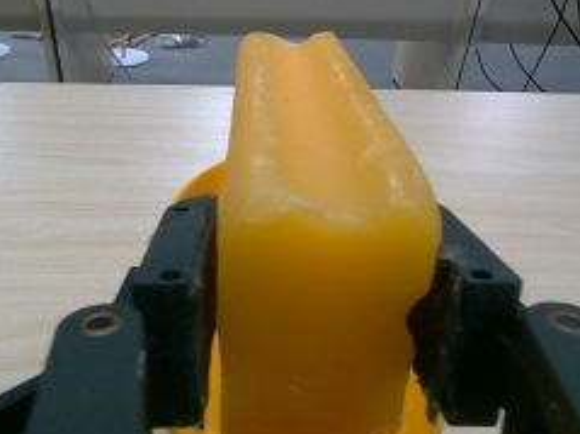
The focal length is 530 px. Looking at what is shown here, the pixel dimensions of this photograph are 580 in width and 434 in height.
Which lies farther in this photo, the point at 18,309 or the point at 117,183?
the point at 117,183

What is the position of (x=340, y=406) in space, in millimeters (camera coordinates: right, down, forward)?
(7, 28, 78)

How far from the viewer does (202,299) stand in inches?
2.96

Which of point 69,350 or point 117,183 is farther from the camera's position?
point 117,183

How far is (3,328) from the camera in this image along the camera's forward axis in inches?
7.26

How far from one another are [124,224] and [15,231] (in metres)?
0.048

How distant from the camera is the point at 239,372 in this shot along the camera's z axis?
0.251 ft

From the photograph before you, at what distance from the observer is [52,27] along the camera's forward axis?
127.9 cm

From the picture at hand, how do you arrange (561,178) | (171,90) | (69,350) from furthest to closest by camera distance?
(171,90), (561,178), (69,350)

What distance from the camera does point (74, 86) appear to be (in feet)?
1.202

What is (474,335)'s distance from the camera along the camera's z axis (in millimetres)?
76

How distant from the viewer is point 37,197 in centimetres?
25.1

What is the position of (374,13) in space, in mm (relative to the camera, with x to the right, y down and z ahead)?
(224, -543, 1396)

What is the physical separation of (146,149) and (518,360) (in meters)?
0.263

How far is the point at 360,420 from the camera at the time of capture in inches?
3.15

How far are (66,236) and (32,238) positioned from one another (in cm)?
1.4

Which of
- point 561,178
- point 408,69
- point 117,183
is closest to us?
point 117,183

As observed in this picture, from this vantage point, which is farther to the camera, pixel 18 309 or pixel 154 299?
pixel 18 309

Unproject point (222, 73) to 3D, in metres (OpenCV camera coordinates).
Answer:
(-0.246, -0.516, 1.871)

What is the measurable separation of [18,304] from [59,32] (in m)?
1.297

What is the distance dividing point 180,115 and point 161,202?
0.337 feet

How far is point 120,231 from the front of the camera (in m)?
0.236
